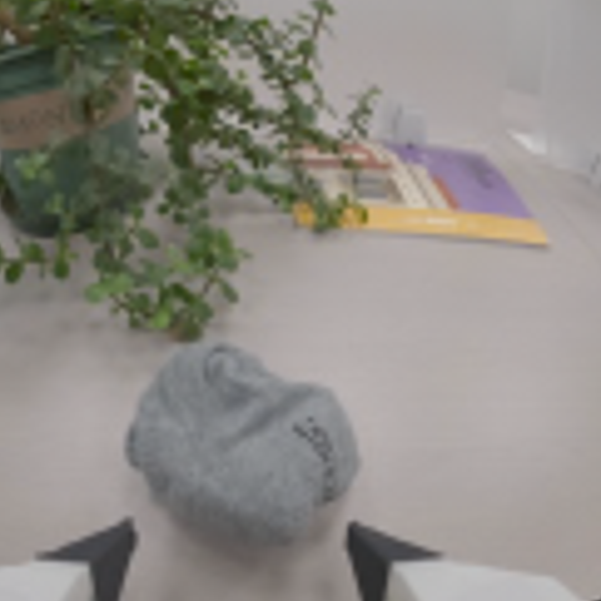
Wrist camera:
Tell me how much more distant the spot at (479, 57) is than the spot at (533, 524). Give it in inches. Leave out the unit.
11

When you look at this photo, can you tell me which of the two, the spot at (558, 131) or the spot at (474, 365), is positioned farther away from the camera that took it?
spot at (558, 131)

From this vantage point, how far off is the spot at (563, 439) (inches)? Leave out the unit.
9

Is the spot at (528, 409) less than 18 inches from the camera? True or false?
True

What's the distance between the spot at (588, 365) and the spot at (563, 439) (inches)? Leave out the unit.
3

